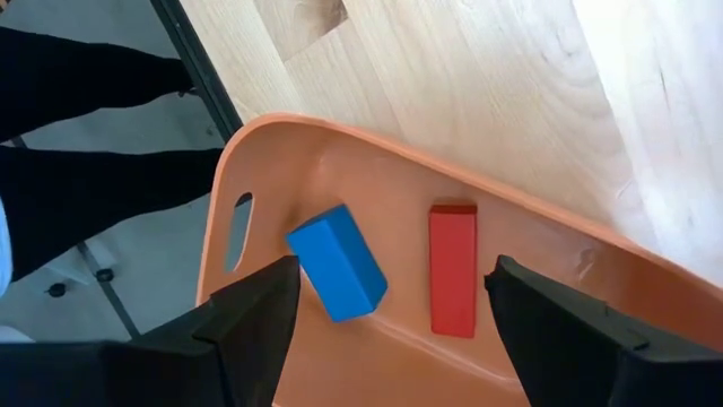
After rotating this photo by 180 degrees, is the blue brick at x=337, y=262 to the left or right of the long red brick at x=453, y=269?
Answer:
right
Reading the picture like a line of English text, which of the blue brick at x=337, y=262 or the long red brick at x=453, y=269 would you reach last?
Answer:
the long red brick
